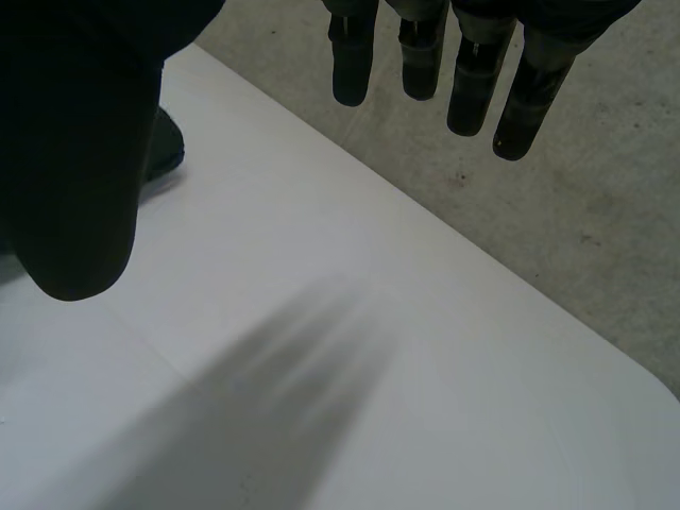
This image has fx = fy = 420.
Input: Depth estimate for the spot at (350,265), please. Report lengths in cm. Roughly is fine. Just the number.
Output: 43
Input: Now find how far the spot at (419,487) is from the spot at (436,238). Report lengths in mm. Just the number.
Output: 409
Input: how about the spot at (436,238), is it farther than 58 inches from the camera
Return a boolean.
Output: False
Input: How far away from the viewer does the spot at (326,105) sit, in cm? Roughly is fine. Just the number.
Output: 74
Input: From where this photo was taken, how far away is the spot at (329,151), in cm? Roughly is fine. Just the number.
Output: 69
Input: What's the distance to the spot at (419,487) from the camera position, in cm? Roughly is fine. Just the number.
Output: 26
